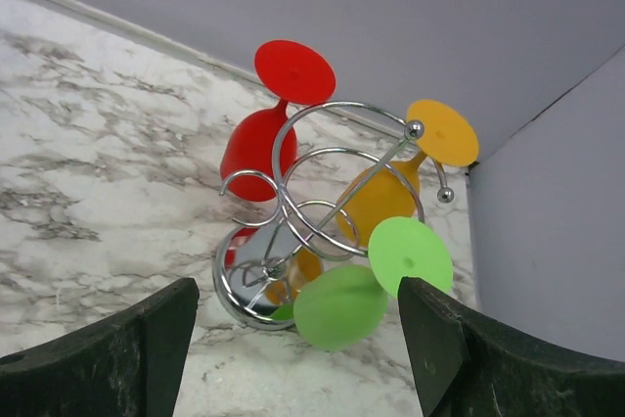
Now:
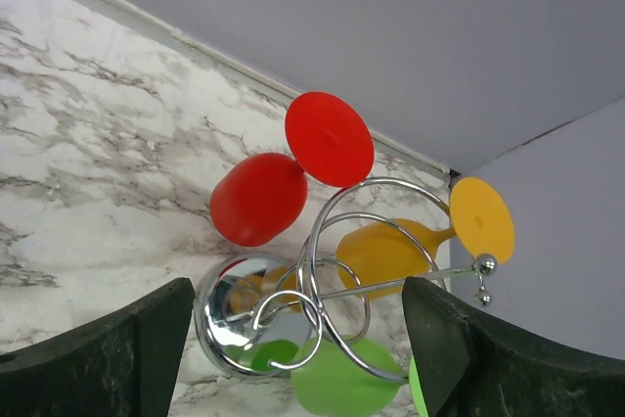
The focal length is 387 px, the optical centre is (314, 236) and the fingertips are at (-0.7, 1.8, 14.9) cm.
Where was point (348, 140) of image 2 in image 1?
[310, 71]
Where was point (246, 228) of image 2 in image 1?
[248, 179]
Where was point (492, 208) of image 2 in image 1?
[454, 125]
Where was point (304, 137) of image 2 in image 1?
[272, 72]
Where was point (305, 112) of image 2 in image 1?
[270, 54]
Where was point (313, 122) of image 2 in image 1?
[278, 62]
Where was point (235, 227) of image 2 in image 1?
[238, 181]
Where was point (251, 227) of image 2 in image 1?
[251, 178]
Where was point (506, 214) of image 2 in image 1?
[470, 132]
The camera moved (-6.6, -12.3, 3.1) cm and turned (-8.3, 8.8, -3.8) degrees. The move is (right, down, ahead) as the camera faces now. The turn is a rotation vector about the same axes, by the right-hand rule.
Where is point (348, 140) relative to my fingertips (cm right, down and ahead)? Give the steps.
In image 1: (310, 71)
Lens distortion: small
With the camera's turn undone = (310, 71) rotated by (8.3, -8.8, 3.8) degrees = (261, -5)
Disparity in y = -5 - 140 = -145 px
Pixels from centre = -5 - 236 = -241 px
Depth = (focal length * move down - pixels from centre * move ahead) / disparity = (387 * (-12.3) - (-241) * 3.1) / (-145) = (-4760.1 - (-747.1)) / (-145) = -4013 / (-145) = 27.7 cm
Right of the camera = (x - centre x) * depth / focal length = (348 - 314) * 27.7 / 387 = 2.4 cm
Down from the camera = (y - centre y) * depth / focal length = (140 - 236) * 27.7 / 387 = -6.9 cm
From the fingertips = (right, down, depth) - fingertips = (2.4, -6.9, 27.7) - (-0.7, 1.8, 14.9) = (3.1, -8.7, 12.8) cm
Between the fingers? no
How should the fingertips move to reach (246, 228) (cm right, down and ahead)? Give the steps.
In image 1: (248, 179)
Lens distortion: small
With the camera's turn undone = (248, 179) rotated by (8.3, -8.8, 3.8) degrees = (187, 110)
Disparity in y = 110 - 228 = -118 px
Pixels from centre = 110 - 236 = -126 px
Depth = (focal length * move down - pixels from centre * move ahead) / disparity = (387 * (-12.3) - (-126) * 3.1) / (-118) = (-4760.1 - (-390.6)) / (-118) = -4369.5 / (-118) = 37.0 cm
Right of the camera = (x - centre x) * depth / focal length = (246 - 314) * 37.0 / 387 = -6.5 cm
Down from the camera = (y - centre y) * depth / focal length = (228 - 236) * 37.0 / 387 = -0.8 cm
From the fingertips = (right, down, depth) - fingertips = (-6.5, -0.8, 37.0) - (-0.7, 1.8, 14.9) = (-5.8, -2.6, 22.1) cm
Between the fingers? no
